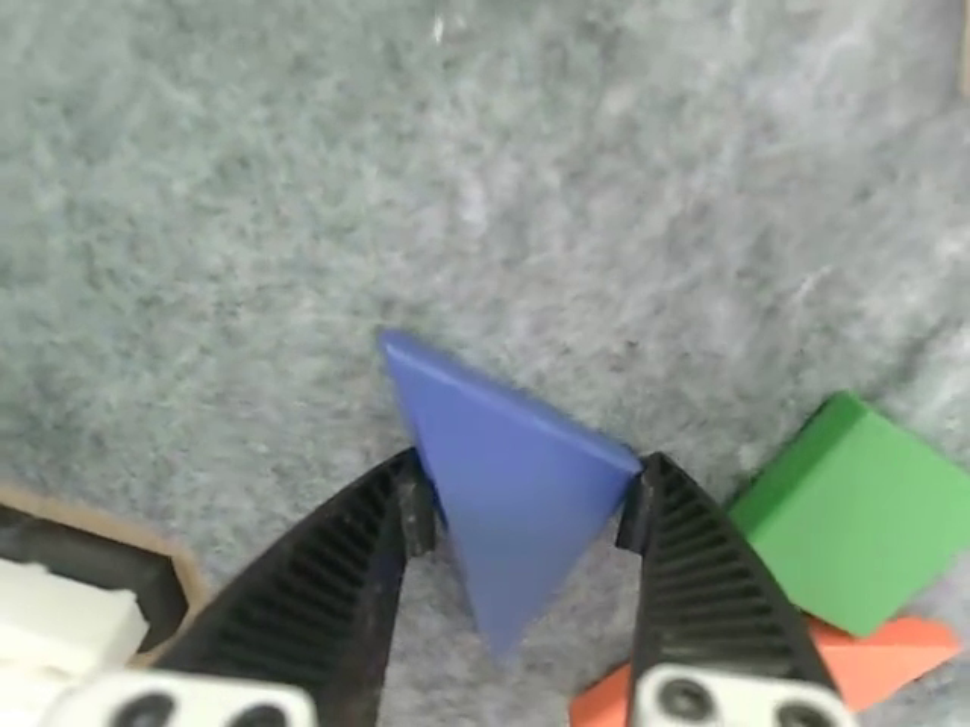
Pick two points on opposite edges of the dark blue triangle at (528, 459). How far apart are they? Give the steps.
Physical size ≈ 2.9 cm
Edge pixels: (432, 497), (599, 433)
Size in pixels = sqrt((599 - 432)^2 + (497 - 433)^2) = 179 px
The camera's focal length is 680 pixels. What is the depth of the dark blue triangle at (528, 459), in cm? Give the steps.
Depth = focal length * physical size / size in pixels = 680 * 2.9 / 179 = 11.0 cm
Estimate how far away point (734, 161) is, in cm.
9.7
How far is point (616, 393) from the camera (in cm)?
11.1
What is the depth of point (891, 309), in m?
0.107
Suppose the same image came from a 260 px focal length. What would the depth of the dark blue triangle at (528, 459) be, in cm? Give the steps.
Depth = focal length * physical size / size in pixels = 260 * 2.9 / 179 = 4.2 cm
